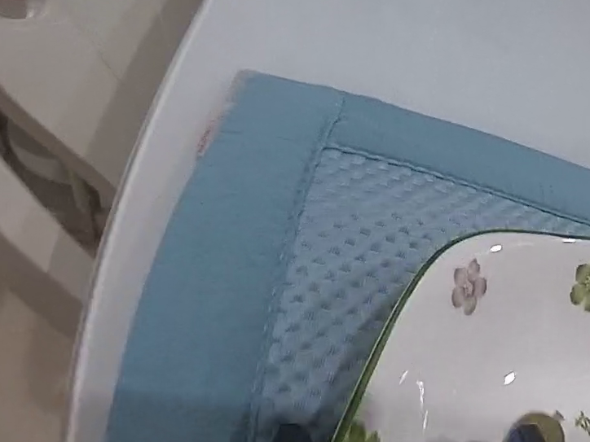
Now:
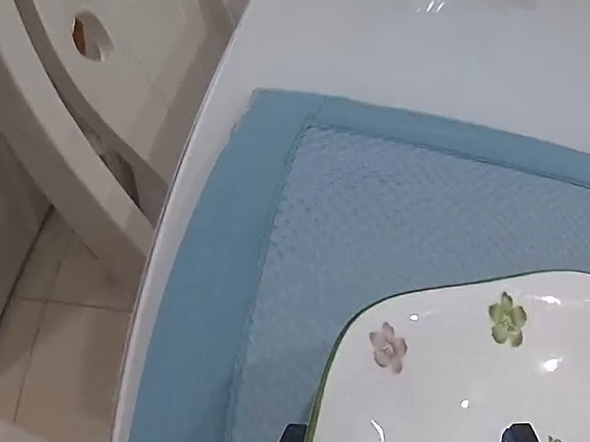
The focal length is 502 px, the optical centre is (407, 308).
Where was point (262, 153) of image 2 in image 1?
[251, 191]
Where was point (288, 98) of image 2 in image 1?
[290, 91]
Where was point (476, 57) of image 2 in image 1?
[528, 48]
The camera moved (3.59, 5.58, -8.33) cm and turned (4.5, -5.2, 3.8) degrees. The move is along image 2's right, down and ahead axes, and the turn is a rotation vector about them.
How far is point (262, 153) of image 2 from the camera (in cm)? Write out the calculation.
Same point in image 1: (251, 191)
Lens distortion: too large to triangulate
Depth by eye ≈ 23.4 cm
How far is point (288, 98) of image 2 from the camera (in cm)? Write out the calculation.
Same point in image 1: (290, 91)
Lens distortion: too large to triangulate
Depth by eye ≈ 26.1 cm
